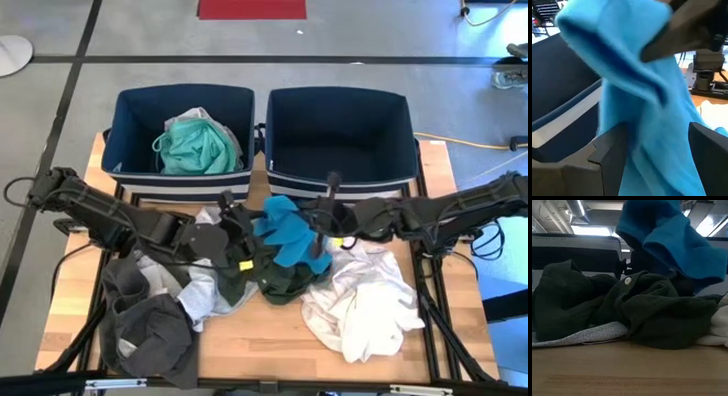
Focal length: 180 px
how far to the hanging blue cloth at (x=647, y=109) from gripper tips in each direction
left by 0.5 cm; up by 1.5 cm; back by 0.2 cm
